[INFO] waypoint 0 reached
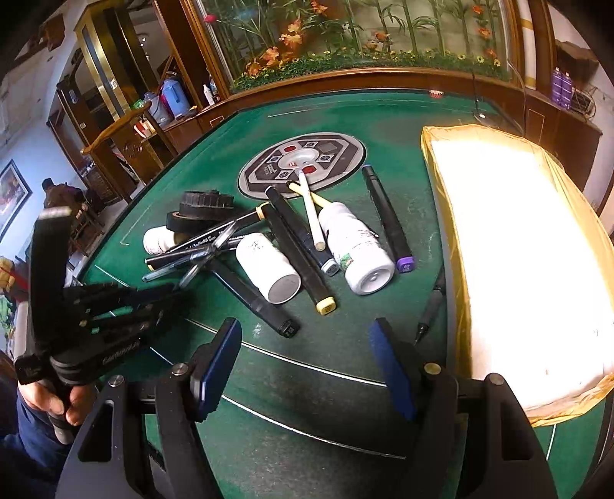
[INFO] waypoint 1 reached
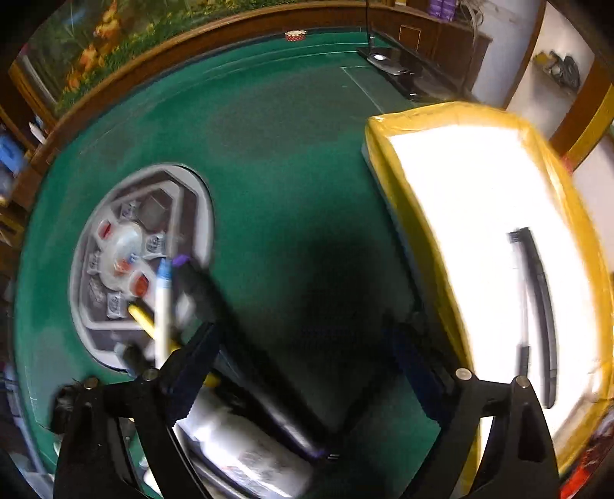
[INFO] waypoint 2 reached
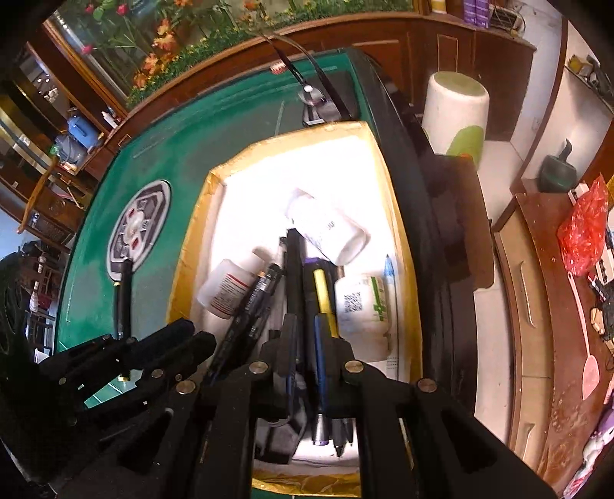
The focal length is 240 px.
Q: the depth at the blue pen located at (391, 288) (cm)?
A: About 16.1 centimetres
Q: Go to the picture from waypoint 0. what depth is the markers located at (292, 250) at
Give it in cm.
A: About 19.9 centimetres
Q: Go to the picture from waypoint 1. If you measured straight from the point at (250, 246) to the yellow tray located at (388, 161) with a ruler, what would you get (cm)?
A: About 9.8 centimetres
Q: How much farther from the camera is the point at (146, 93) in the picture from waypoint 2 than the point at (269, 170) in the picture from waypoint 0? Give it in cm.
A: 57.7 centimetres
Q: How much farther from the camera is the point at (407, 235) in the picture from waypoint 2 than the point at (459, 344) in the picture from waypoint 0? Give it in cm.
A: 7.6 centimetres
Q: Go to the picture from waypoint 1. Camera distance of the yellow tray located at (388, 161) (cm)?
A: About 11.5 centimetres
